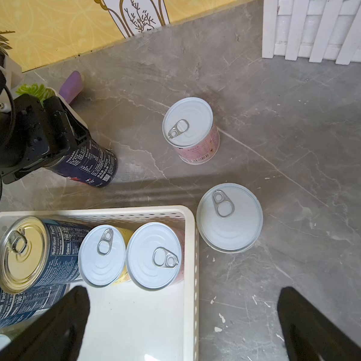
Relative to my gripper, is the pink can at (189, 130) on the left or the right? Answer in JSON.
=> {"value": "right"}
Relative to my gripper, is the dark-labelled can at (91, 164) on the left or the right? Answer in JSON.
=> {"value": "left"}
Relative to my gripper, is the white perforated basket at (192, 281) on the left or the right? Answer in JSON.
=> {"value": "right"}
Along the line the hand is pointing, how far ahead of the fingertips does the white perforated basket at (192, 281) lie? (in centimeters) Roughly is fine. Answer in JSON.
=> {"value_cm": 8}
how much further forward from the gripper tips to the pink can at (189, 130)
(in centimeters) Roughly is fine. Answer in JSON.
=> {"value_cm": 23}
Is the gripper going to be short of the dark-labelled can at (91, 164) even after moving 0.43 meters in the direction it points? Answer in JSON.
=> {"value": false}
